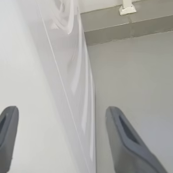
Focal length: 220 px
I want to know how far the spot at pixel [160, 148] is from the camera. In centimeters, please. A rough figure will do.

52 centimeters

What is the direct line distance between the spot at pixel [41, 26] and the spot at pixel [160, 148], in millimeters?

426 millimeters

